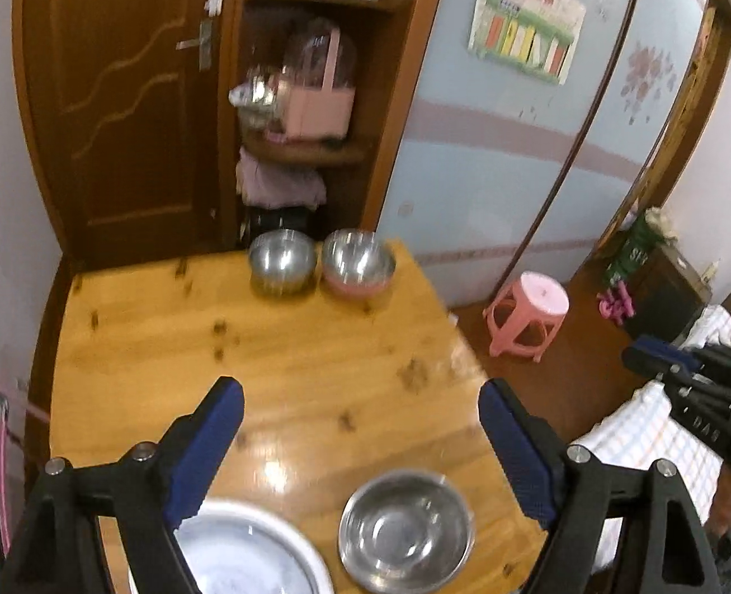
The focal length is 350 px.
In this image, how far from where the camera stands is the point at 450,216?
108.2 centimetres

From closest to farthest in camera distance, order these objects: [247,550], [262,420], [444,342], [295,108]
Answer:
1. [247,550]
2. [262,420]
3. [444,342]
4. [295,108]

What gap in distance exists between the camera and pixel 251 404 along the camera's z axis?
0.42 m

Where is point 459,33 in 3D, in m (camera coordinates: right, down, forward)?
(0.221, -0.605, 0.601)

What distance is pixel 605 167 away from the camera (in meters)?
1.18

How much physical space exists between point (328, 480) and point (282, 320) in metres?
0.25

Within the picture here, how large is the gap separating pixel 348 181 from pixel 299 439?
0.77m

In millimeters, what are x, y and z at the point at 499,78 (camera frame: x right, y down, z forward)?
(356, -574, 725)

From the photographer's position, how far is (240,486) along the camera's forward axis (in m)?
0.34

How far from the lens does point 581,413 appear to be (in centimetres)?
129.4

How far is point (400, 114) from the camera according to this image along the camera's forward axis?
2.354 feet

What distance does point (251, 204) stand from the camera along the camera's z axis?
1113 mm

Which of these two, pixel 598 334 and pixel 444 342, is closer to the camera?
pixel 444 342

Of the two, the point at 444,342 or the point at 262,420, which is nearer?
the point at 262,420

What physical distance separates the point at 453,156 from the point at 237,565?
100.2cm

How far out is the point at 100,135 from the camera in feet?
3.06

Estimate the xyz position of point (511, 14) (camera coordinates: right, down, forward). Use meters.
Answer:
(0.365, -0.690, 0.575)

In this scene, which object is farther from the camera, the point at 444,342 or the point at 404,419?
the point at 444,342

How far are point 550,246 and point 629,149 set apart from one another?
25.66 inches

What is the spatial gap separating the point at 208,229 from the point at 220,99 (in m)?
0.64

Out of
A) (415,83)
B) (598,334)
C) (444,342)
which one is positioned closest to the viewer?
(444,342)

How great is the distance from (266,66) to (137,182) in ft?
2.35

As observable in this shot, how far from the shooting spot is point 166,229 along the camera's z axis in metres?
1.39
